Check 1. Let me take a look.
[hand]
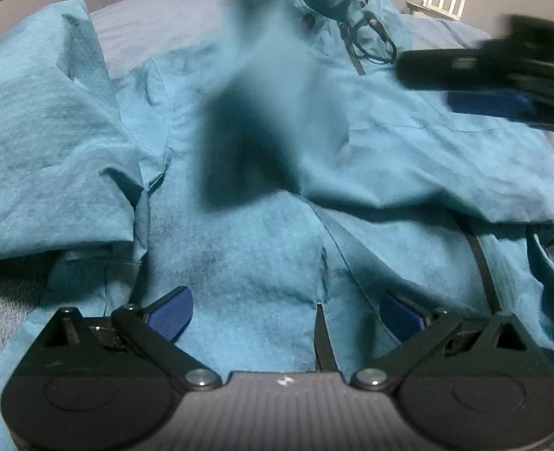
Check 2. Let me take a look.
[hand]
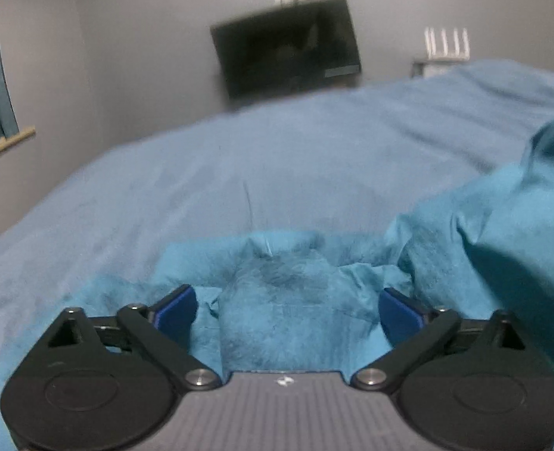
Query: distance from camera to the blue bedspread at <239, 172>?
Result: 392 mm.
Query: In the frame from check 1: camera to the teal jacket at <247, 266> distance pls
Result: 168 mm.
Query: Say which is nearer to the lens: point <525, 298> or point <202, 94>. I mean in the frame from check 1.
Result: Point <525, 298>.
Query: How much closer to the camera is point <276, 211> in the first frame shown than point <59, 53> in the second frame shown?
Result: 1162 mm.
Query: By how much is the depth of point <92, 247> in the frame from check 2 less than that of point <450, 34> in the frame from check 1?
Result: 390 mm.
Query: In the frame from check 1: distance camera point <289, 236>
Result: 183 mm.
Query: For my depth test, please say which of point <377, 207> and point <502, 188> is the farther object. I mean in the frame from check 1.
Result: Point <502, 188>.
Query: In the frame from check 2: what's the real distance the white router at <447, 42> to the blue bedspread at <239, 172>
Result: 1783 mm.
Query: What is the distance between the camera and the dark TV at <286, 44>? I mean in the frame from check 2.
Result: 1366 mm.
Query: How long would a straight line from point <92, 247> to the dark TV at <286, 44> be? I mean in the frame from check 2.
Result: 1491 mm.
